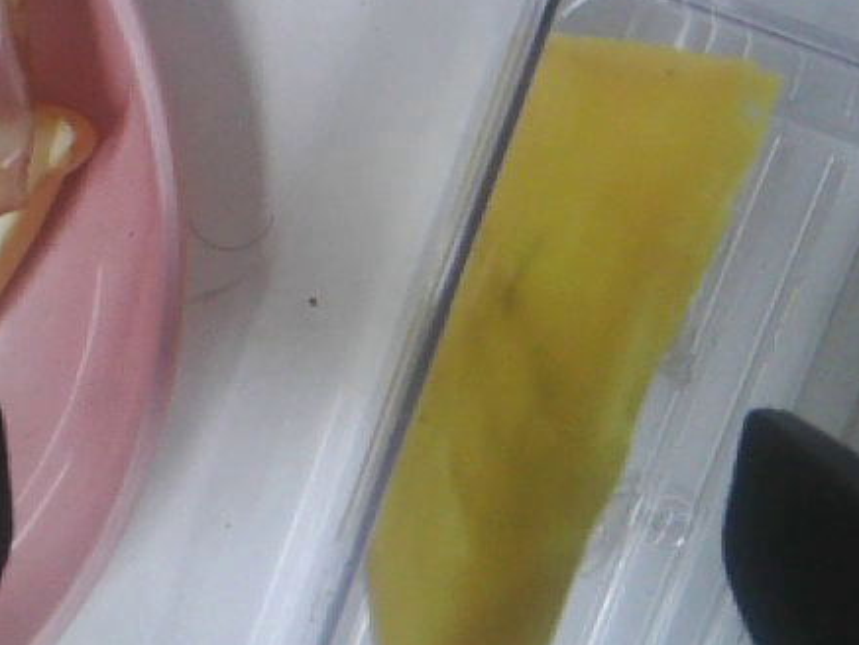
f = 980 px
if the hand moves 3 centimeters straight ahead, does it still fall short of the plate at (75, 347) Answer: Yes.
